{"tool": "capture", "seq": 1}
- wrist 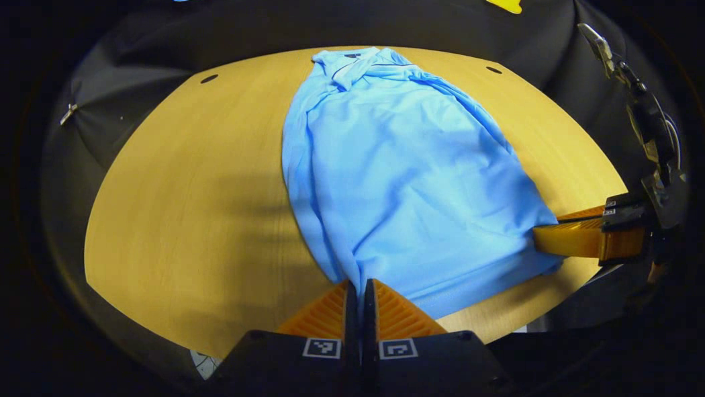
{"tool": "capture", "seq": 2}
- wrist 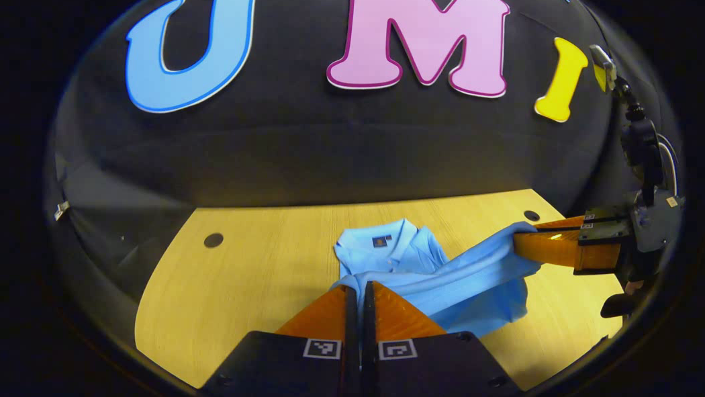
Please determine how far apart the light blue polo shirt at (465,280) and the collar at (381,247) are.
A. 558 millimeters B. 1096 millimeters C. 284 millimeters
C
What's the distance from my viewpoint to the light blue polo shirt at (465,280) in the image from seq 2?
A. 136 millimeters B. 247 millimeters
A
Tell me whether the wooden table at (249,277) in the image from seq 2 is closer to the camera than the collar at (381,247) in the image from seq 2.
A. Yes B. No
A
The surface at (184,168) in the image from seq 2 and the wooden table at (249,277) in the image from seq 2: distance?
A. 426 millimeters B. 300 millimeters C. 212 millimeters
B
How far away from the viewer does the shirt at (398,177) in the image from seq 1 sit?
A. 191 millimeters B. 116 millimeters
A
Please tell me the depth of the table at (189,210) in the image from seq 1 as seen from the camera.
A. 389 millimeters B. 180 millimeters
B
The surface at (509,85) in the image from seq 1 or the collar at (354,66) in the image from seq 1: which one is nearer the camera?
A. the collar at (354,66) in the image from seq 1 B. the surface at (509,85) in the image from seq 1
A
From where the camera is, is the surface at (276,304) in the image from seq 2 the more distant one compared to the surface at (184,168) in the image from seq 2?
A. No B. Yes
A
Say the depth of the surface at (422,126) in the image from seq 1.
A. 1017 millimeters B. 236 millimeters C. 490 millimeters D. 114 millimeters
B
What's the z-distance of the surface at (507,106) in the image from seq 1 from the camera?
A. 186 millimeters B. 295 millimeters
B
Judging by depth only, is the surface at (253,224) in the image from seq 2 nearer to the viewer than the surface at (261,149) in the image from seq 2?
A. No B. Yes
A
